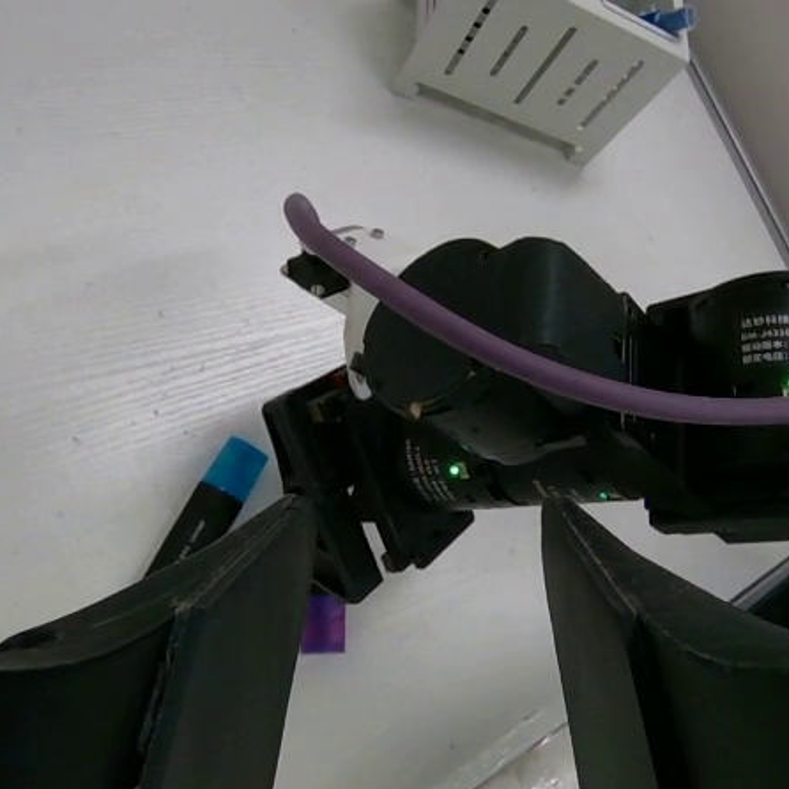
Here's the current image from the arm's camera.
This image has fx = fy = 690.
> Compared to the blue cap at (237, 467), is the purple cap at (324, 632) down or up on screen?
down
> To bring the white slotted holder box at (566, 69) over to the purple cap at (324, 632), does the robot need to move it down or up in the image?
down
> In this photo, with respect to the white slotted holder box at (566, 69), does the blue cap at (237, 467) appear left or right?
left
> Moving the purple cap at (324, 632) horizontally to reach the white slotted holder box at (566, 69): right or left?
right
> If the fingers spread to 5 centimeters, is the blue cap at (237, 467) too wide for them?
no
